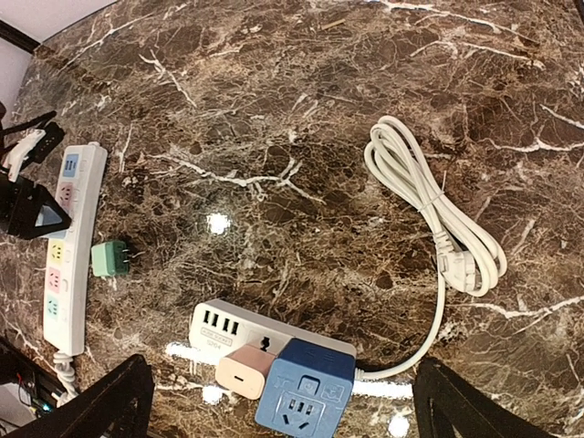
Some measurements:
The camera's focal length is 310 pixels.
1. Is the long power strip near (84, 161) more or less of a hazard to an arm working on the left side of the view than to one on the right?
more
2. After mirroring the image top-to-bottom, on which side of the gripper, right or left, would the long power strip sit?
left
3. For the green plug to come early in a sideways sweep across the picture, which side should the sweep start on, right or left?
left
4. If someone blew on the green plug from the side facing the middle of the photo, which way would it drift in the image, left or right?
left
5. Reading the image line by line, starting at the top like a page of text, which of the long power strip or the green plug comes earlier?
the long power strip
